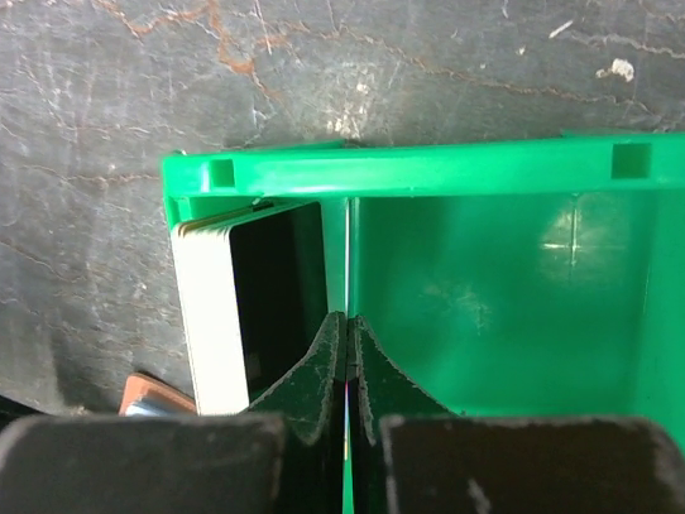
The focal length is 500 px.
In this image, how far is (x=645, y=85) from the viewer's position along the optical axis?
15.5 centimetres

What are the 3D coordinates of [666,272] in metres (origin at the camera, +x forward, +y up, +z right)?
(0.159, -0.005, 0.107)

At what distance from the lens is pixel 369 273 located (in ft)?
0.650

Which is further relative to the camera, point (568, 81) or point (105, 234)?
point (105, 234)

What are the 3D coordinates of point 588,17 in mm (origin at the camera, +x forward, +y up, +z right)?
(155, 76, 78)

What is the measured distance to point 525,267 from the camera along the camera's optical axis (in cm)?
17.9

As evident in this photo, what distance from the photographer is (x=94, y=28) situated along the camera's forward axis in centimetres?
21.2

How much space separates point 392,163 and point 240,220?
0.189 ft

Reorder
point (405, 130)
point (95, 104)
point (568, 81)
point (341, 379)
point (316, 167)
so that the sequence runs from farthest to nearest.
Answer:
point (95, 104) > point (405, 130) > point (568, 81) > point (316, 167) > point (341, 379)

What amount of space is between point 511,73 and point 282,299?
0.109m

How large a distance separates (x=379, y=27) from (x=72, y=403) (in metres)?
0.257

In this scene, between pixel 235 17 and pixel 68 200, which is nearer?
pixel 235 17

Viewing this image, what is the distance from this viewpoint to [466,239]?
0.598ft

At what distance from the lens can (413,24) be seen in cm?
17.2

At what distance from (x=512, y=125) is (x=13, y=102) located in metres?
0.226

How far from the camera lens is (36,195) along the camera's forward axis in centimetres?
24.7

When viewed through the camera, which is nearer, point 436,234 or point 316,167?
point 316,167

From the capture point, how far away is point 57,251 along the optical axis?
0.253 m

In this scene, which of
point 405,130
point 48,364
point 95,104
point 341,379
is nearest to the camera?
point 341,379

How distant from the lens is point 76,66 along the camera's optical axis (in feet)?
0.722

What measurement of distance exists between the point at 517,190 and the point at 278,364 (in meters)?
0.100

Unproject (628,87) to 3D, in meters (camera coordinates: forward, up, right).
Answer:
(0.156, 0.054, 0.092)

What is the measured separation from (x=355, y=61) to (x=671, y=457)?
6.80 inches
